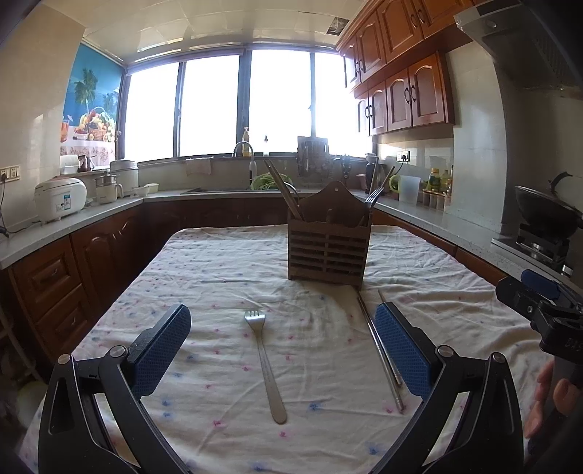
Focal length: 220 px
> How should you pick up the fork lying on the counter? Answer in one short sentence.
Grip it around the middle of its handle and lift it gently.
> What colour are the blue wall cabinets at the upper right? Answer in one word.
Brown
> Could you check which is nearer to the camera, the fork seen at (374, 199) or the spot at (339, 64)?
the fork seen at (374, 199)
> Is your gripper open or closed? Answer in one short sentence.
Your gripper is open, with its two fingers wide apart.
